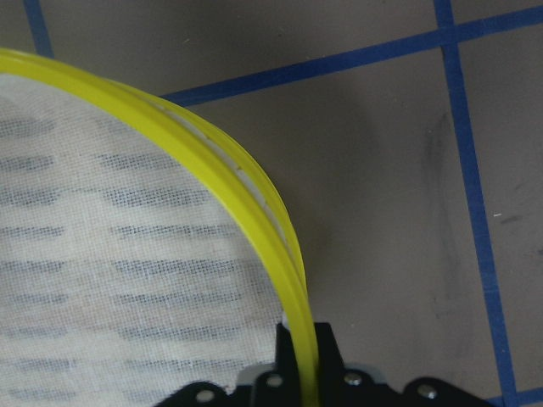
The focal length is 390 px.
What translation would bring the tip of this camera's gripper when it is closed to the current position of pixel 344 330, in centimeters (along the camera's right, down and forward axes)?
(3.4, 2.4, 9.6)

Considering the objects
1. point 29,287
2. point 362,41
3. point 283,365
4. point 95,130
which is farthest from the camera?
point 362,41

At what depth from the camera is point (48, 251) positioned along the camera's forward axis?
16.9 centimetres

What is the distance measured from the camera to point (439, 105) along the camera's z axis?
9.46 inches

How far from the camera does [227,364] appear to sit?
6.54 inches

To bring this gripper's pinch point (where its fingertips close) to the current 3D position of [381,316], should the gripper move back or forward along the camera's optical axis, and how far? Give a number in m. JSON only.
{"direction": "forward", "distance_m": 0.095}

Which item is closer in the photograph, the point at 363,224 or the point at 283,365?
the point at 283,365

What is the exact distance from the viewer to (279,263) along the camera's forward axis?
0.388 ft

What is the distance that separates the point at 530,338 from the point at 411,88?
0.591ft

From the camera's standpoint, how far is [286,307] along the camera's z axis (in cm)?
12.3

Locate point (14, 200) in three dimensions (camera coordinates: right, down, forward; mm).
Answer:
(-109, 0, 163)

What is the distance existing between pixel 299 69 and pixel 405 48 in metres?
0.07

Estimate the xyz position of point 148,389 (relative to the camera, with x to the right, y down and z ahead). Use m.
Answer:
(-0.057, 0.084, 0.174)

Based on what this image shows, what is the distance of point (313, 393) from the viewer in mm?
130

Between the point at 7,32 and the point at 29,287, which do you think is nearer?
the point at 29,287

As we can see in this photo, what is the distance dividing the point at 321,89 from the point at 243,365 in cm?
16.3

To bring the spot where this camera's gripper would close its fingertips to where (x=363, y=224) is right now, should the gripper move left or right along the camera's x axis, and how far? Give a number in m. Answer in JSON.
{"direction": "right", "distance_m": 0.044}

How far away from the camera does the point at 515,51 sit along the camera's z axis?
0.24 m

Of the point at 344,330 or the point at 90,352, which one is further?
the point at 344,330

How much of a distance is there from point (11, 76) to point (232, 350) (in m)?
0.13

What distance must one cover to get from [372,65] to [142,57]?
5.56 inches

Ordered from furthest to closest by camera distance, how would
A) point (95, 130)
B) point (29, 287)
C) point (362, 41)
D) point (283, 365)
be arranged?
1. point (362, 41)
2. point (29, 287)
3. point (95, 130)
4. point (283, 365)

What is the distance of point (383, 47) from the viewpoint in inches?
9.35

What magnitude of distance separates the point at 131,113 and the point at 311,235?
160 mm

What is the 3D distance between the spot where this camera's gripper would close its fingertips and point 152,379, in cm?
7.0

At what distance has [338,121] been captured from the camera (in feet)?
0.80

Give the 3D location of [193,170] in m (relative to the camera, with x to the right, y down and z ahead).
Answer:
(-0.024, -0.009, 0.114)
